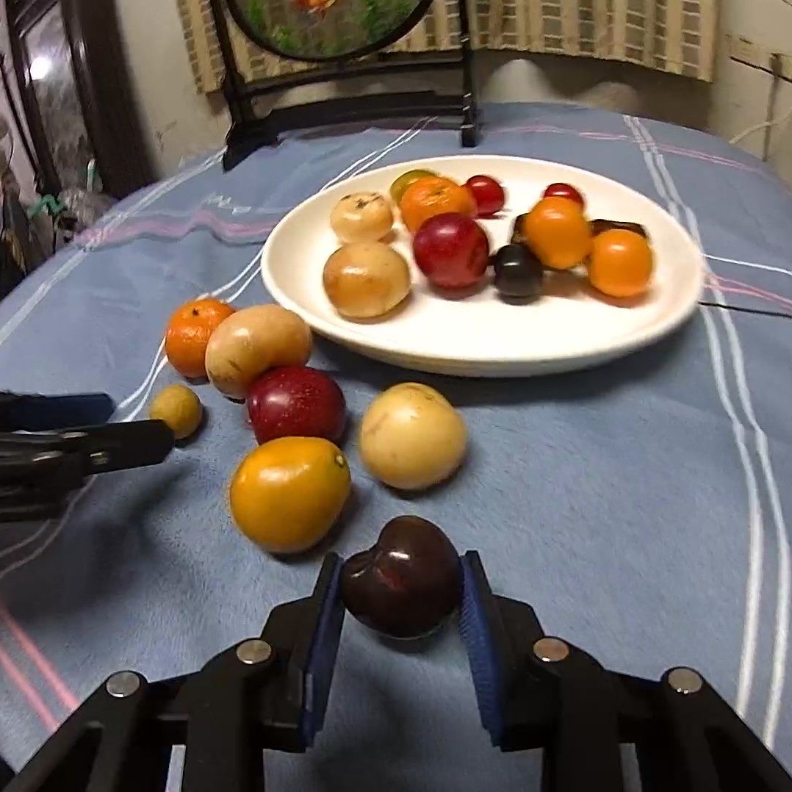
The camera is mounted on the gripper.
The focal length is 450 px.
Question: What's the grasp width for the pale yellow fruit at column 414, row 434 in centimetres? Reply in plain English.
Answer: About 3.7 centimeters, judging by the image.

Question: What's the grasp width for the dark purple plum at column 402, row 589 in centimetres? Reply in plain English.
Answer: About 3.0 centimeters, judging by the image.

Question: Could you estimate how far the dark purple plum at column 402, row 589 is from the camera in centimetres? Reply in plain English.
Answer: I'd say 10.3 centimeters.

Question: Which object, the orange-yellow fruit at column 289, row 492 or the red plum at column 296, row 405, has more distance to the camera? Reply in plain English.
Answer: The red plum, by depth.

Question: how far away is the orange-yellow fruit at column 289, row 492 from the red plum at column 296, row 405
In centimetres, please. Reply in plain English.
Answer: Just about 4.1 centimeters.

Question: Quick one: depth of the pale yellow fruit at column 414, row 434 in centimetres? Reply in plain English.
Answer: Maybe 14.7 centimeters.

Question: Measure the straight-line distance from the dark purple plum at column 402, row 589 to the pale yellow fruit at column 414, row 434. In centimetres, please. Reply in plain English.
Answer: Estimated: 5.8 centimeters.

